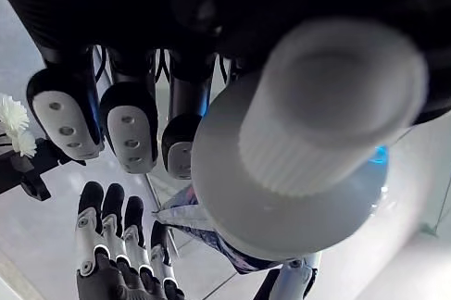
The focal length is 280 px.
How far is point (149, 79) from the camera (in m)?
0.100
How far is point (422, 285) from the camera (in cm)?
113.5
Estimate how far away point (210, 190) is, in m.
0.075
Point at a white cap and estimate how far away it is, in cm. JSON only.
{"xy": [343, 83], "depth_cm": 4.5}
